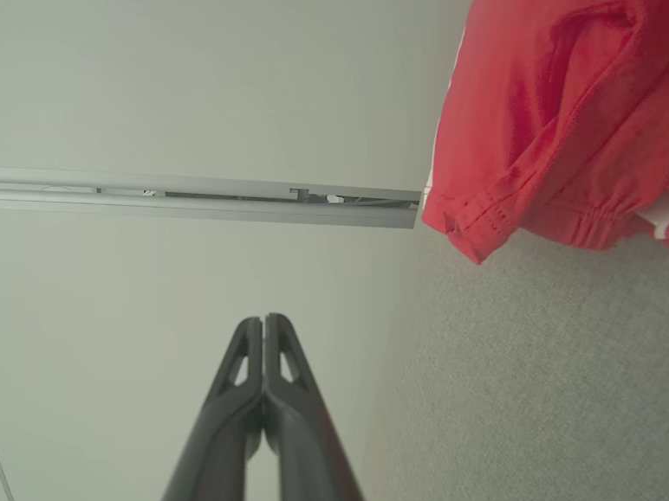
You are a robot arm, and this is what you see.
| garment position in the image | x=607, y=109 |
